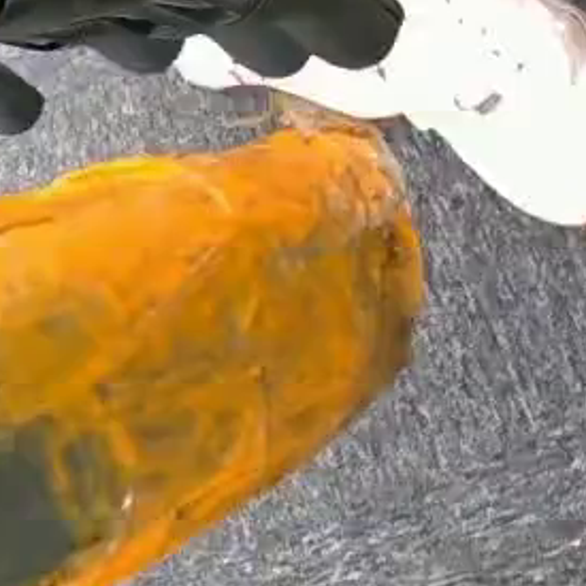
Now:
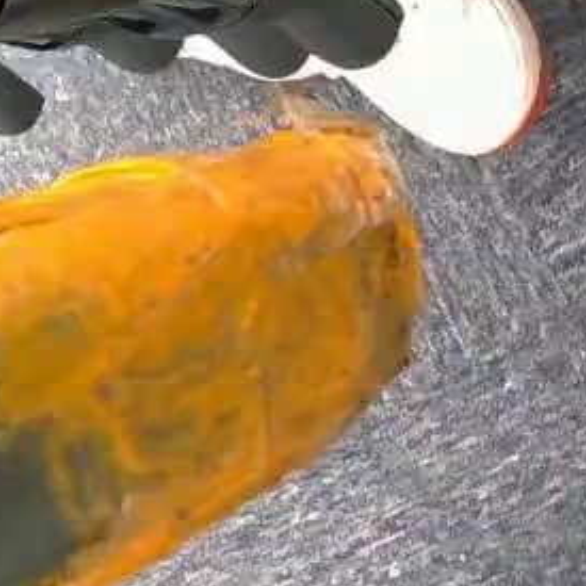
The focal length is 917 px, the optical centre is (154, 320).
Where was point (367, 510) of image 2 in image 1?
[412, 577]
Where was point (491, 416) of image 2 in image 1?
[554, 495]
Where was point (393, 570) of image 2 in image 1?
out of view
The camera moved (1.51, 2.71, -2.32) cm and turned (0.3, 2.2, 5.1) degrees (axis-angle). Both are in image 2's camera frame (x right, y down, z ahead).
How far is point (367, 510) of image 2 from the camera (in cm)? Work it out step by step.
Same point in image 1: (412, 577)
Lens distortion: small
Without the rotation = (412, 577) rotated by (-0.3, -2.2, -5.1) degrees = (397, 557)
Parallax in y = 557 - 510 = 47 px
Pixels from centre = 557 - 320 = 237 px
Depth = (focal length × move down - pixels from centre × move ahead) / parallax = (917 × 2.71 - 237 × (-2.32)) / 47 = (2485.07 - (-549.84)) / 47 = 3034.91 / 47 = 64.6 cm
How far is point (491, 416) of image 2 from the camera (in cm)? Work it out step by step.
Same point in image 1: (554, 495)
Lens distortion: small
Without the rotation = (554, 495) rotated by (-0.3, -2.2, -5.1) degrees = (527, 463)
Parallax in y = 463 - 416 = 47 px
Pixels from centre = 463 - 320 = 143 px
Depth = (focal length × move down - pixels from centre × move ahead) / parallax = (917 × 2.71 - 143 × (-2.32)) / 47 = (2485.07 - (-331.76)) / 47 = 2816.83 / 47 = 59.9 cm
